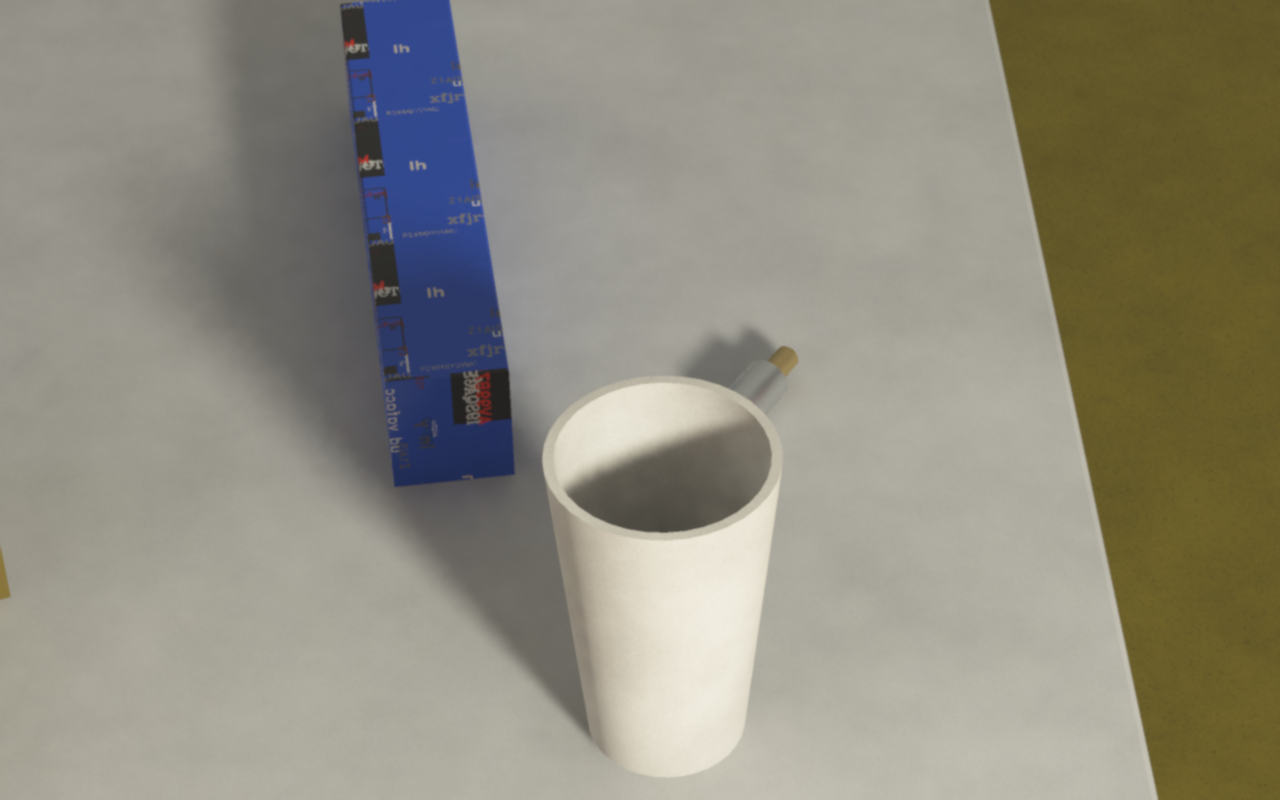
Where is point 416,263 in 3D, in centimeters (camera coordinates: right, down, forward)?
(-7.2, -4.4, 110.7)

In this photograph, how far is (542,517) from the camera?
108.5 cm

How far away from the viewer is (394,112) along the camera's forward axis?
1.165m

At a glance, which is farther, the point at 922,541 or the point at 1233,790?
the point at 1233,790

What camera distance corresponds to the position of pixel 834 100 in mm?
1242

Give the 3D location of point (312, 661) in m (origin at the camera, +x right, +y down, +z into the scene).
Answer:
(-0.099, 0.079, 1.041)

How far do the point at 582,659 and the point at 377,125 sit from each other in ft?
0.823

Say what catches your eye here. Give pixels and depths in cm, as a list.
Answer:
- cup (664, 589): 94.1 cm

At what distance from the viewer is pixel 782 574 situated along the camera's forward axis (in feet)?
3.495

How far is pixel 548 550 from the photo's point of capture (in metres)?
1.075

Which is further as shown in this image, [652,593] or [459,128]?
[459,128]

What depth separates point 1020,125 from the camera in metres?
2.582

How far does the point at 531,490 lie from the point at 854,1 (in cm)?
28.5

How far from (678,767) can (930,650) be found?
0.091 metres

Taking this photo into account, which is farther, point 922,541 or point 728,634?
point 922,541

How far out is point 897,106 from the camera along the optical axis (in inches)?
48.76

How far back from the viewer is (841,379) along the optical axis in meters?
1.131

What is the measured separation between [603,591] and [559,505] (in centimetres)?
2.9
